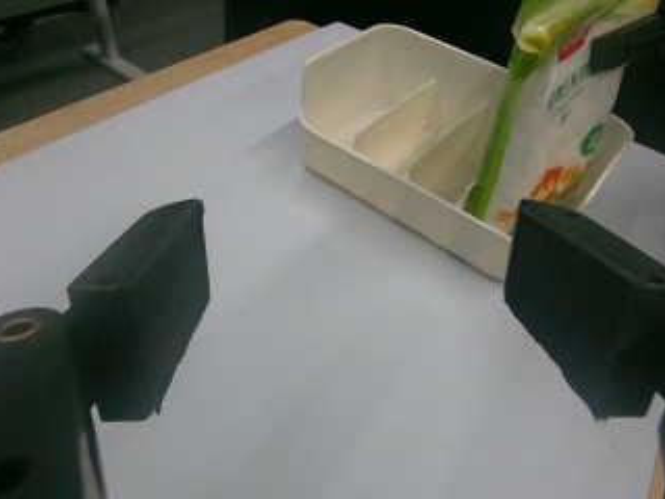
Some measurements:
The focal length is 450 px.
Locate the upright bag with one point.
=> (557, 115)
Estimate the real-world distance between the point at (246, 325) and the point at (306, 456). Give it in cm. Number only.
=> 9.1
Is the point at (435, 71) nearer the camera than the point at (152, 25) is?
=> Yep.
